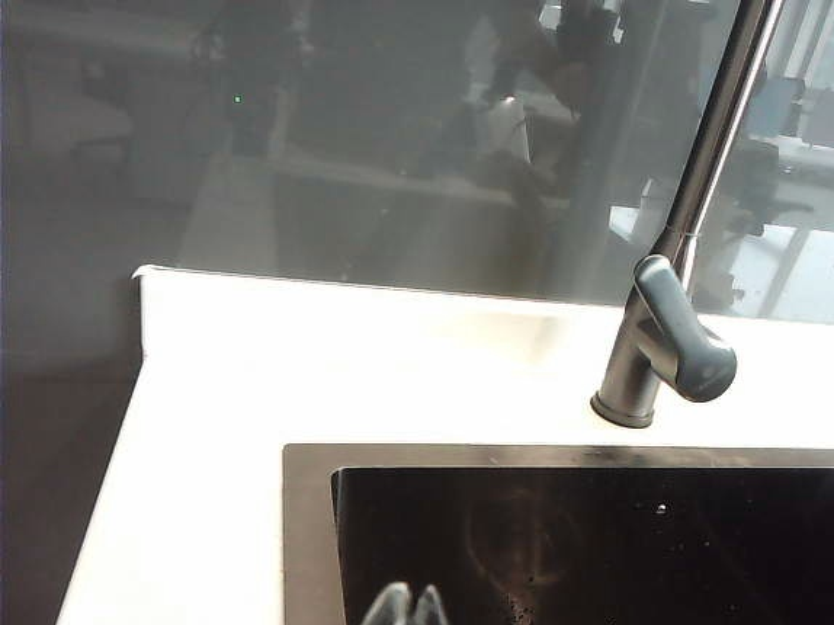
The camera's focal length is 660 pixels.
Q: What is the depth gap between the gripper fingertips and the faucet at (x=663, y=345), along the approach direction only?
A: ~29.9 cm.
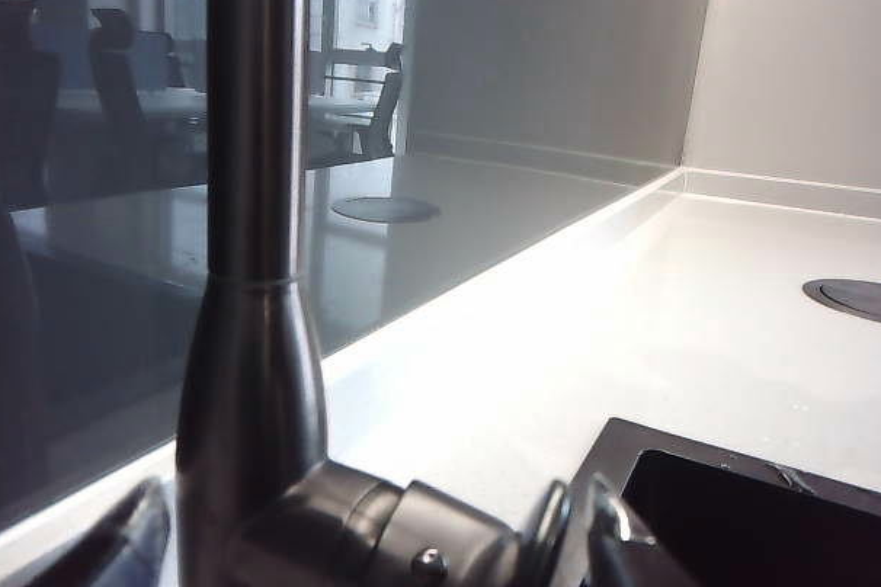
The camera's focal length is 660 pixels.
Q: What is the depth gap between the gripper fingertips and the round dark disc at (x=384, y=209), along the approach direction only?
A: ~28.6 cm.
